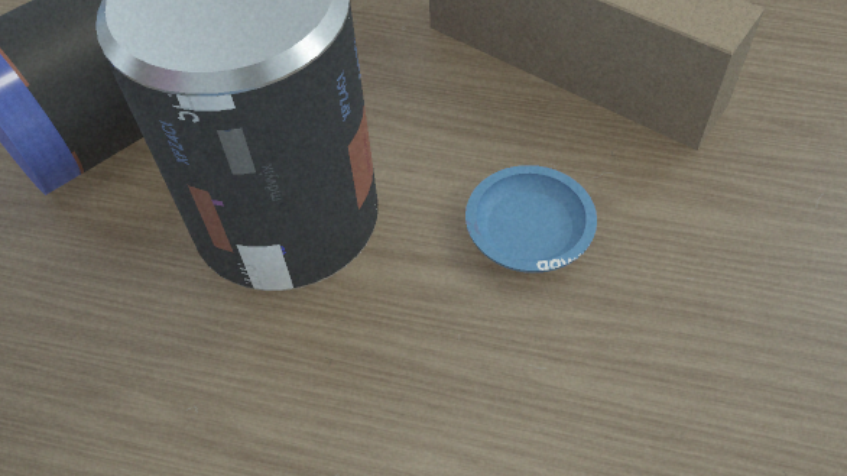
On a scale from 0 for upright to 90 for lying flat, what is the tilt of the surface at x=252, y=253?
0°.
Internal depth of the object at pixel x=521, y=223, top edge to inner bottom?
6 mm.
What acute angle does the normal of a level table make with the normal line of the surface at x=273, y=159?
90°.
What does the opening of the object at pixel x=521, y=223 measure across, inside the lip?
43 mm.
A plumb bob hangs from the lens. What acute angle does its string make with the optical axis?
35°.
